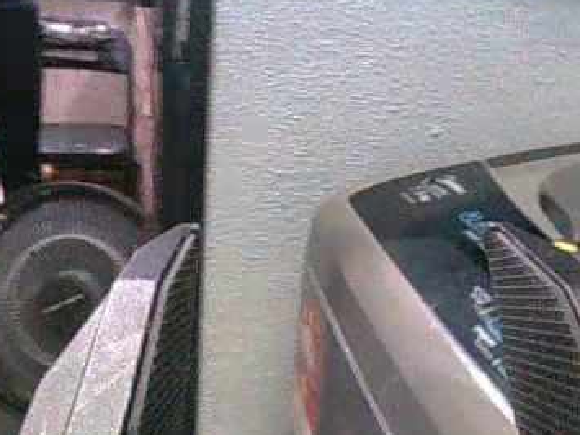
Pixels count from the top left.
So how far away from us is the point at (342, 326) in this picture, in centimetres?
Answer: ~36.2cm.
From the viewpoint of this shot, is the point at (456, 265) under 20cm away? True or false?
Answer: False.
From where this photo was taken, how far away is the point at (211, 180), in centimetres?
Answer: ~56.2cm.
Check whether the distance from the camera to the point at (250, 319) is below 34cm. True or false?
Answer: False.
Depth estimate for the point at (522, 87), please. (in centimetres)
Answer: ~60.3cm.
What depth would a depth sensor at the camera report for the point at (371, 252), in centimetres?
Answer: ~36.2cm.
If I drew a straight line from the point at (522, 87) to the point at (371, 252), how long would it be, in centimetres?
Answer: ~32.6cm.
